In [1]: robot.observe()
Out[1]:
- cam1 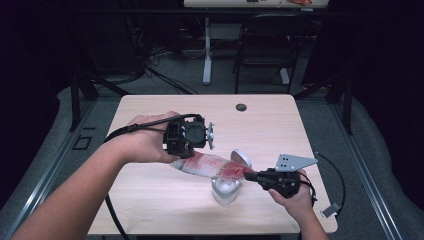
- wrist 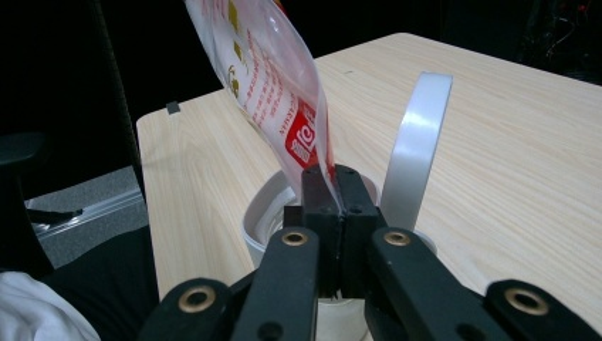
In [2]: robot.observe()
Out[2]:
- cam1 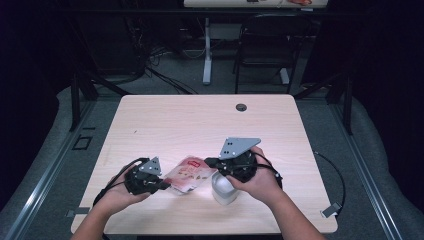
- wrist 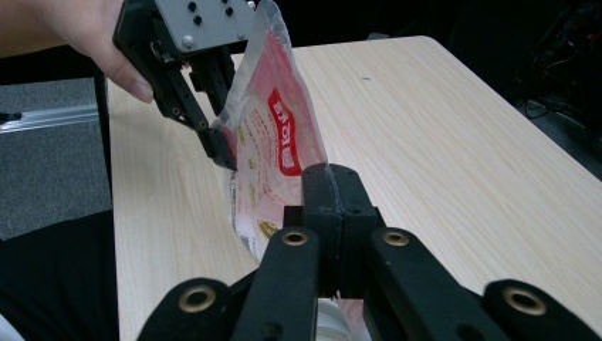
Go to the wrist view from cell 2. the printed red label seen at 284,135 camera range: 13.8cm.
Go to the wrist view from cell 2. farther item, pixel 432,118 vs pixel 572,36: Pixel 572,36.
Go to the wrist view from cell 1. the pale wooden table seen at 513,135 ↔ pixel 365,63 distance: 30.6cm.
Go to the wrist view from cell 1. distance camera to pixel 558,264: 23.6cm.
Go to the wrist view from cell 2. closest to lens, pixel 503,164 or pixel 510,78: Pixel 503,164.
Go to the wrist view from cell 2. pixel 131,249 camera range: 28.8cm.
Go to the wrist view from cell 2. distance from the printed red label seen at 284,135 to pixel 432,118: 38.6cm.
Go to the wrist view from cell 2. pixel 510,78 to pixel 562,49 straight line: 38.3cm.
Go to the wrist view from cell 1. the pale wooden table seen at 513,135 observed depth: 36.1cm.
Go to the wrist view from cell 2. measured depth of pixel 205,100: 42.6cm.
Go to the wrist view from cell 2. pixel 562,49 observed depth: 149.2cm.
